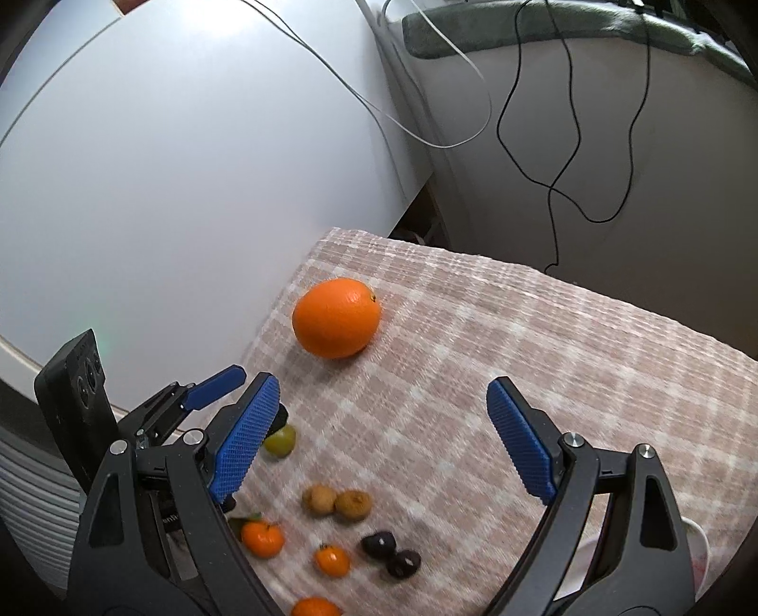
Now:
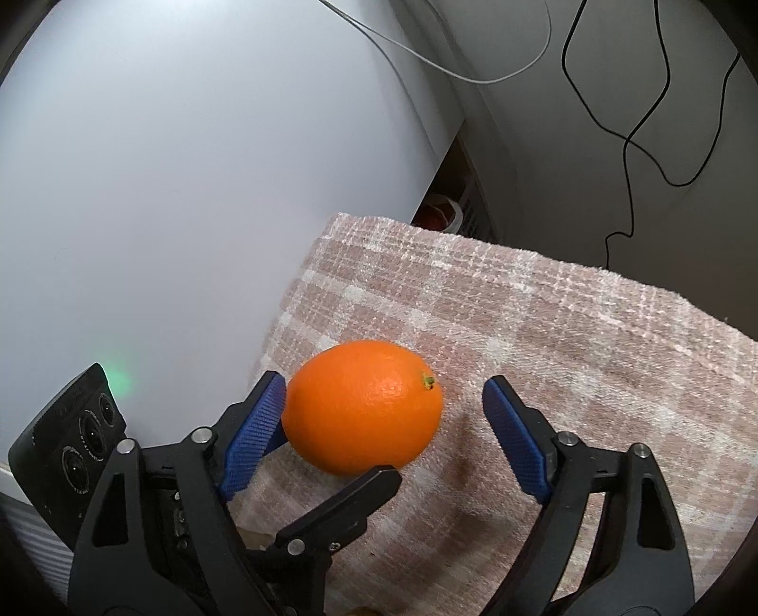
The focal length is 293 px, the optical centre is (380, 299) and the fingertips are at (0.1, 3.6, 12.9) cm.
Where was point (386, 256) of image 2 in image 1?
[360, 250]
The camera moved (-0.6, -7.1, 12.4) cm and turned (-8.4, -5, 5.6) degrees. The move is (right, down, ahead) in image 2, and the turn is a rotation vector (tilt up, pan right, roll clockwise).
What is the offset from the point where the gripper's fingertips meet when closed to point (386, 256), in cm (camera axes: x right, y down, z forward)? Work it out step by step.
Same point in image 1: (360, 250)
Lens distortion: small
Without the rotation = (360, 250) rotated by (8.4, 5, -5.6) degrees = (378, 206)
Parallax in y = 206 − 256 = -50 px
Pixels from centre = 206 − 299 = -93 px
Depth = (focal length × move down − pixels from centre × move ahead) / parallax = (293 × (-7.1) − (-93) × 12.4) / (-50) = (-2080.3 − (-1153.2)) / (-50) = -927.1 / (-50) = 18.5 cm
Right of the camera = (x − centre x) × depth / focal length = (386 − 380) × 18.5 / 293 = 0.4 cm
Down from the camera = (y − centre y) × depth / focal length = (256 − 299) × 18.5 / 293 = -2.7 cm
Offset = (right, down, depth) − fingertips = (0.4, -2.7, 18.5) − (0.1, 3.6, 12.9) = (0.3, -6.3, 5.6) cm
Is that point where the fingertips would close? no
